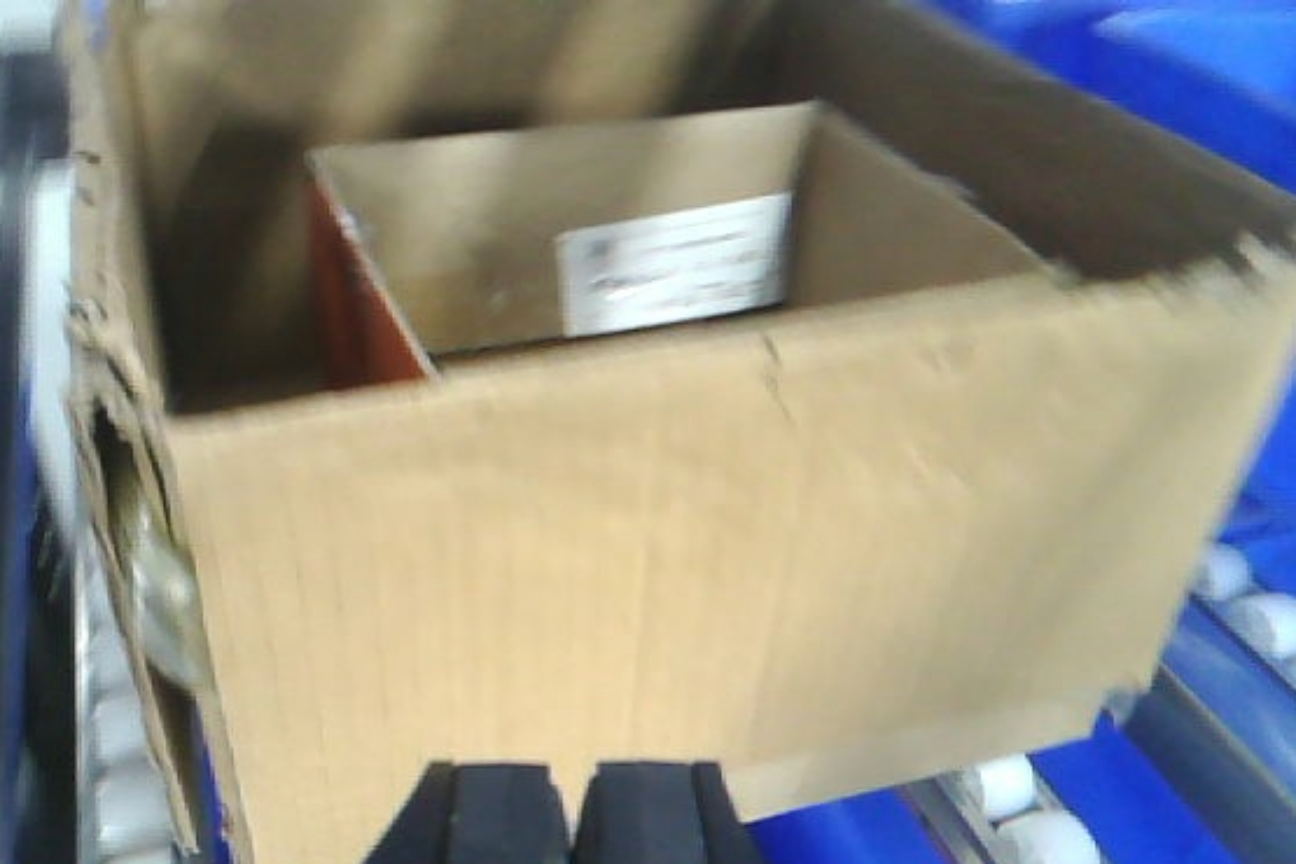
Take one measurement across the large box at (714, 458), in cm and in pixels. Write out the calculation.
True span ≈ 30.1 cm
Edges: (82, 475), (1254, 445)
Span in pixels = √((1254 - 82)² + (475 - 445)²) = 1172 px
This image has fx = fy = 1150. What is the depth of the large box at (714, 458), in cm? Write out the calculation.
Distance = focal length · true span / span in pixels = 1150 · 30.1 / 1172 = 29.5 cm
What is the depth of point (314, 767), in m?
0.29
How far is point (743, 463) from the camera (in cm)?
28.1
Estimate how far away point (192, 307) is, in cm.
54.8
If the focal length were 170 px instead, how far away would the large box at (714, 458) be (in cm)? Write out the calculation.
Distance = focal length · true span / span in pixels = 170 · 30.1 / 1172 = 4.4 cm
